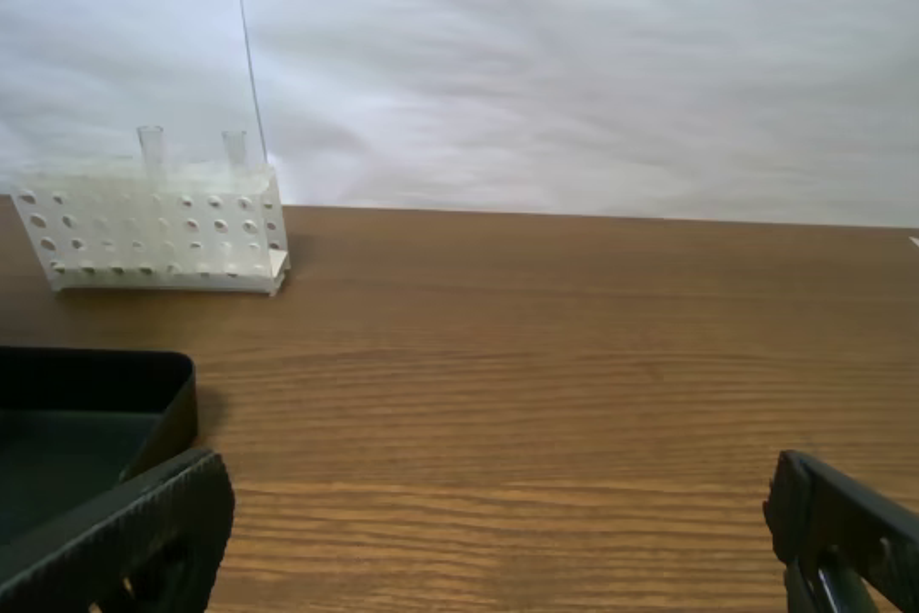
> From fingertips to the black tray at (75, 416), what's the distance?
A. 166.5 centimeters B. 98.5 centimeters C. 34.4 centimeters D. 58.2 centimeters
C.
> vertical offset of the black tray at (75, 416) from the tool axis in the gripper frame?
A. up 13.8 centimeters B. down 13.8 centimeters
B.
